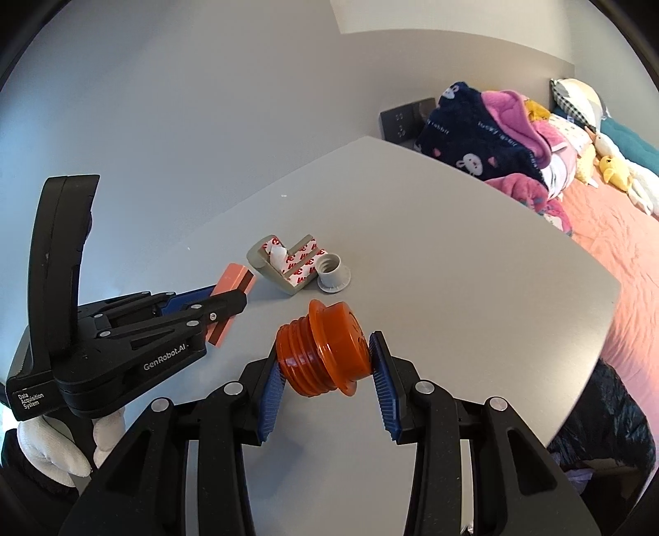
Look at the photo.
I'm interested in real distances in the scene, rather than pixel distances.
[INFO] distance pixel (351,257) to pixel (470,182): 0.202 meters.
[INFO] more distant of pixel (375,320) / pixel (218,157): Pixel (218,157).
[INFO] estimated depth of pixel (369,418): 0.165 meters.
[INFO] pixel (351,257) depth: 0.263 meters.
[INFO] greater camera distance (pixel (508,324), pixel (470,182)): Pixel (470,182).
[INFO] depth reading for pixel (323,365): 0.097 meters.
[INFO] spatial distance pixel (323,365) to pixel (375,320): 0.123 meters.
